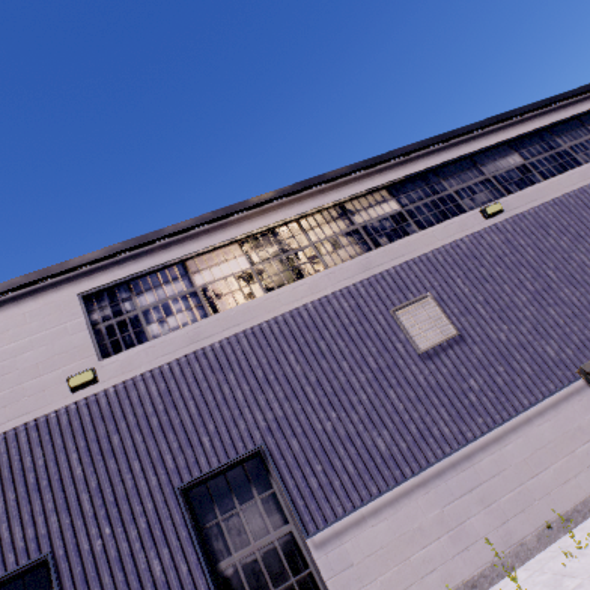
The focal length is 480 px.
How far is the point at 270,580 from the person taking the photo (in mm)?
7635

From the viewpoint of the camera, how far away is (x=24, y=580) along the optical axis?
7108 mm

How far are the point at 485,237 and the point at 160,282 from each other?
7.19 meters

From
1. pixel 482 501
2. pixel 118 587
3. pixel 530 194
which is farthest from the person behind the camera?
pixel 530 194

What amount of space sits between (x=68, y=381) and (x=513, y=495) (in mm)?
7646

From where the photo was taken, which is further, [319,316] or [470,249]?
[470,249]

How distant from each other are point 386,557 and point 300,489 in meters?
1.56

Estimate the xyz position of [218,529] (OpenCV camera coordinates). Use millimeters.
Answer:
(-1216, 3591, 7815)

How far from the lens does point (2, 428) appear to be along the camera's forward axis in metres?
7.78

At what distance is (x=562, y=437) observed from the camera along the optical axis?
9214 mm

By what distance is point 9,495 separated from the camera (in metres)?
7.39

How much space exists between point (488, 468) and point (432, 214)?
545 cm

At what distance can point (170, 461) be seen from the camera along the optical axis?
7986mm

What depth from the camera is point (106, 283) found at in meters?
9.23

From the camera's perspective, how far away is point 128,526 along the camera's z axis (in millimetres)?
7492

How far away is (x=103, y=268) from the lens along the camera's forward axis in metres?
9.34

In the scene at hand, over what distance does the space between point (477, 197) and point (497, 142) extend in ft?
6.55

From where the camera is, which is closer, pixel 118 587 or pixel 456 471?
pixel 118 587

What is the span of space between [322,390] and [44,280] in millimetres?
5715

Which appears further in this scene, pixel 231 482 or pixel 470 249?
pixel 470 249

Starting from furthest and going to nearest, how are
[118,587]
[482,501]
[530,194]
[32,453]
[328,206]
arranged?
[530,194]
[328,206]
[482,501]
[32,453]
[118,587]

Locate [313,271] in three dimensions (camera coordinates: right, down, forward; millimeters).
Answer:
(365, -531, 10199)

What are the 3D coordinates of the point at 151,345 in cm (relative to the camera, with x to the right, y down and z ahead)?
(-267, 90, 880)
